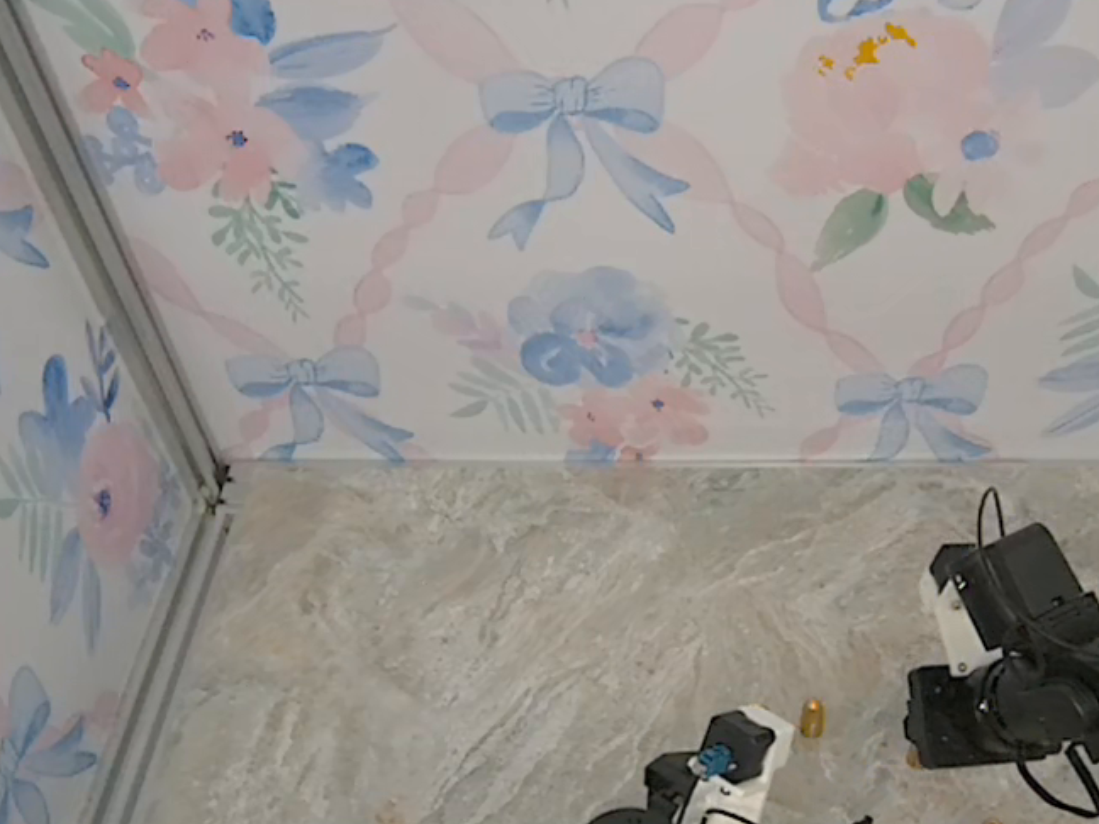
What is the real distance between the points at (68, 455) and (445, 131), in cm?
40.7
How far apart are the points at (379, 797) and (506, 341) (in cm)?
42.6
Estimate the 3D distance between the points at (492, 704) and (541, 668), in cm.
5.2
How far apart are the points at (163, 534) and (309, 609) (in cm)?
20.1
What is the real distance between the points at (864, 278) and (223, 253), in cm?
55.1
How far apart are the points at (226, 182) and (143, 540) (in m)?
0.344
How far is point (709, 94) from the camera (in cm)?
97.5
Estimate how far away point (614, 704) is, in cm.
106.6
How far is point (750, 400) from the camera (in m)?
1.213
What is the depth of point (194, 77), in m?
0.957
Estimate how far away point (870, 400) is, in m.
1.213
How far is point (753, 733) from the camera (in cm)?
69.6
